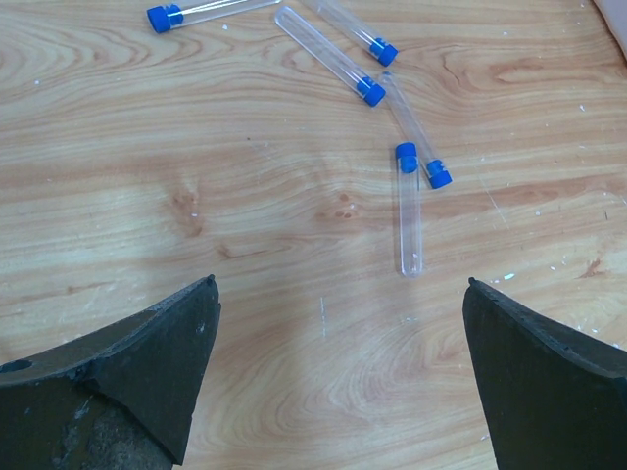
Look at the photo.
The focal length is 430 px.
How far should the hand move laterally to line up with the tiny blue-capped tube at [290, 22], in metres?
left: 0.035
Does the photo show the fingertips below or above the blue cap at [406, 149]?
below
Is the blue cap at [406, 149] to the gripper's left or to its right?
right
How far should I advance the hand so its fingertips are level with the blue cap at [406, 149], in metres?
0.132
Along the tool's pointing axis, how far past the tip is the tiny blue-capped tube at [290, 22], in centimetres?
19.8
